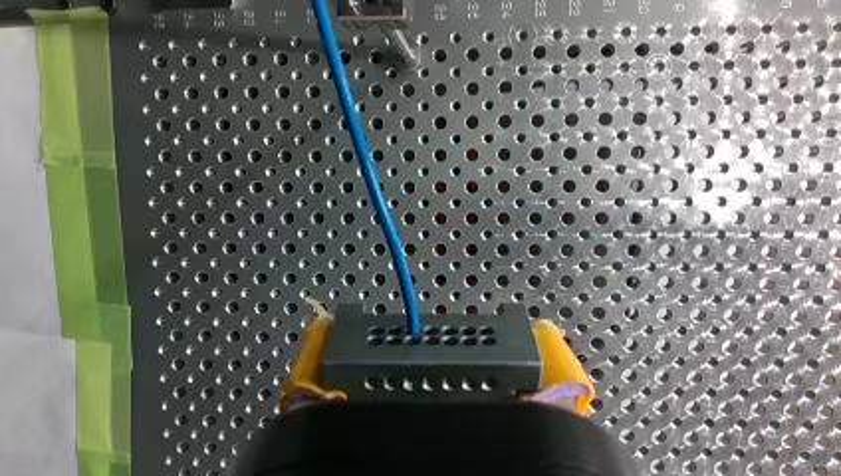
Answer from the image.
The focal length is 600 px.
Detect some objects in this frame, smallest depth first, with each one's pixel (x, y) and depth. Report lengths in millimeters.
- green masking tape: [72, 44]; 389 mm
- white paper sheet: [28, 294]; 416 mm
- white paper sheet: [36, 371]; 425 mm

